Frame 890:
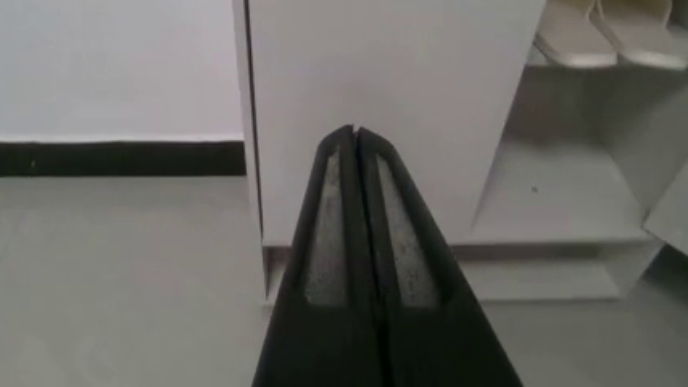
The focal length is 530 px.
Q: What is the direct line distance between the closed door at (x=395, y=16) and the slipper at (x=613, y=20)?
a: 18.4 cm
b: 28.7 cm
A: b
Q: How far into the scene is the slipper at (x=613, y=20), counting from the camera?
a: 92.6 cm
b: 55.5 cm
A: b
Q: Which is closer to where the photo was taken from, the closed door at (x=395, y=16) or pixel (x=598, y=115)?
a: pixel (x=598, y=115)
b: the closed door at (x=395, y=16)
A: b
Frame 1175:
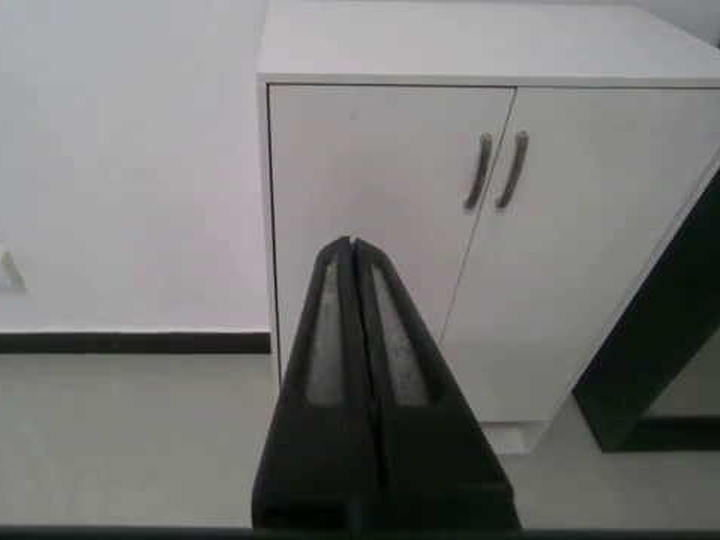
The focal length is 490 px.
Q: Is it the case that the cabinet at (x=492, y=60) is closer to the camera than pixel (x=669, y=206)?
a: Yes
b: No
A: a
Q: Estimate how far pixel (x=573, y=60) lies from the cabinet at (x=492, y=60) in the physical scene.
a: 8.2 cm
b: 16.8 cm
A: a
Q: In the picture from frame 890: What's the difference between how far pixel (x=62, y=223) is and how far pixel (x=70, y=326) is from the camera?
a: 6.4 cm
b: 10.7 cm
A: b
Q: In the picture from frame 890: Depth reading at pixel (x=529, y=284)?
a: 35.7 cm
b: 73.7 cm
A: b
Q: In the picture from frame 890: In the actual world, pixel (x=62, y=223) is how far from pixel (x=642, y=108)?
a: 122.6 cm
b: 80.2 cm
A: b
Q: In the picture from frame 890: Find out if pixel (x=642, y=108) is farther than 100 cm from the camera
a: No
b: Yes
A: a
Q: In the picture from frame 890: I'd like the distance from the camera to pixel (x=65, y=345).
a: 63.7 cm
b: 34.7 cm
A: a
